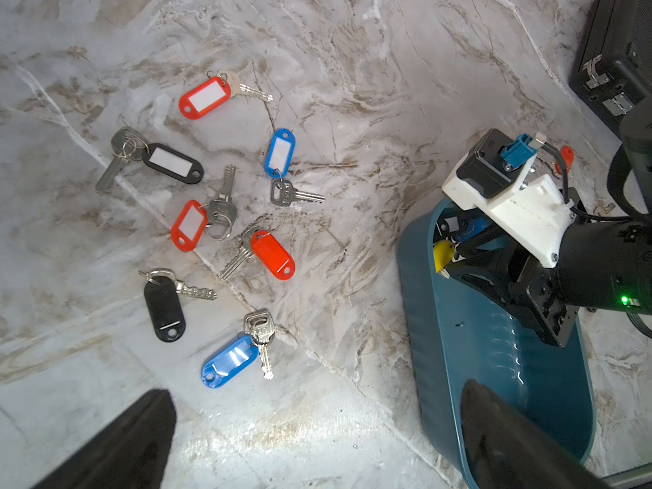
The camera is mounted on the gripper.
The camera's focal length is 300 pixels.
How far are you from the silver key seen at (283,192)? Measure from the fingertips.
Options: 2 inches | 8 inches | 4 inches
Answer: 8 inches
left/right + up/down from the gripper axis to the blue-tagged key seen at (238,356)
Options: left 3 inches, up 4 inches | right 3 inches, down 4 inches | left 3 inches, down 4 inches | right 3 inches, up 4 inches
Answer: left 3 inches, down 4 inches
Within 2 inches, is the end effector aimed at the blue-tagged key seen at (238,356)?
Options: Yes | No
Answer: No
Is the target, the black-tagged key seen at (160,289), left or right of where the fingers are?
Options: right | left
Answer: left
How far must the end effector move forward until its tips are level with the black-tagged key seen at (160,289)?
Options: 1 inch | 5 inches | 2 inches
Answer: 5 inches
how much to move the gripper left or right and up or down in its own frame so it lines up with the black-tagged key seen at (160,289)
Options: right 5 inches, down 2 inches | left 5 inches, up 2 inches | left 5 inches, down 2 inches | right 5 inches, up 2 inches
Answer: left 5 inches, down 2 inches
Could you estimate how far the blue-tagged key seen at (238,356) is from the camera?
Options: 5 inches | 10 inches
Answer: 10 inches
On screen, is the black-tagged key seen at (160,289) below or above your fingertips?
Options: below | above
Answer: above
